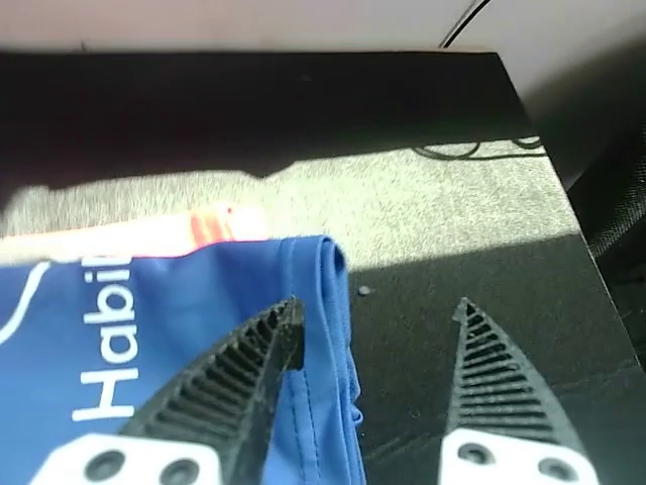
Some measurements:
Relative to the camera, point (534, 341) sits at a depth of 321 millimetres.
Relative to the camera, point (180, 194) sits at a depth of 290 millimetres.
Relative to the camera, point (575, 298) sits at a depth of 343 millimetres.
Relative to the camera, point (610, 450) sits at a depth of 306 millimetres.
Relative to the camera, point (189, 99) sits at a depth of 315 millimetres.
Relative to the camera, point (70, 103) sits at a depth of 291 millimetres.
